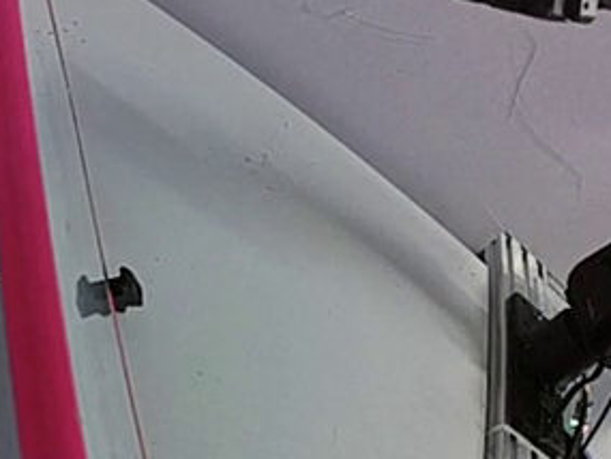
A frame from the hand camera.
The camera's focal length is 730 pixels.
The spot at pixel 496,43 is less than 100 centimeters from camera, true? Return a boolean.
true
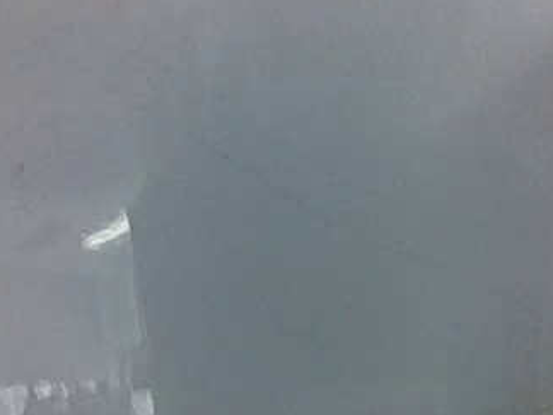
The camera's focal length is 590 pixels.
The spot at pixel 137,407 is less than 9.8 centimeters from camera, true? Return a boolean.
false
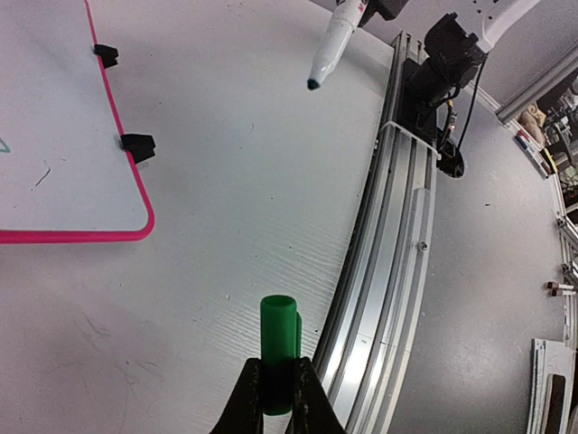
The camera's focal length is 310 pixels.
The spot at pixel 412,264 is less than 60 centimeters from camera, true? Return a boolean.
true
